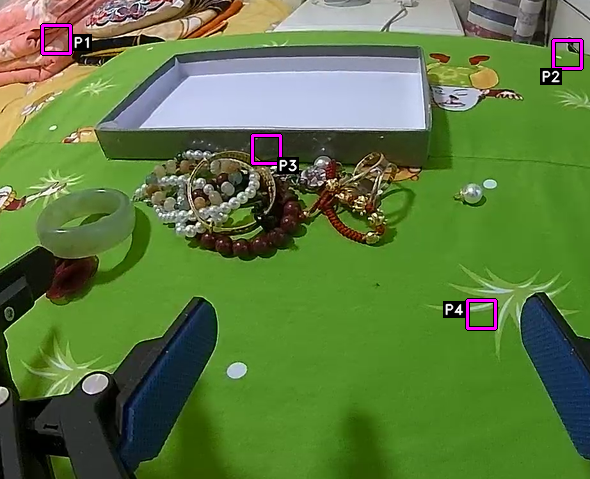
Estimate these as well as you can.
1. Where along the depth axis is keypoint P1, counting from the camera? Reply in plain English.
Somewhere near 1088 millimeters.
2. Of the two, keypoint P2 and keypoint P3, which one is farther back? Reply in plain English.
Keypoint P2 sits farther back.
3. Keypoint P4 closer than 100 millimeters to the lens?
No.
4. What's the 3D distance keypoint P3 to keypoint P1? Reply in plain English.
1317 millimeters or so.
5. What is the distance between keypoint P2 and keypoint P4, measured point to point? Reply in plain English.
Best guess: 457 millimeters.
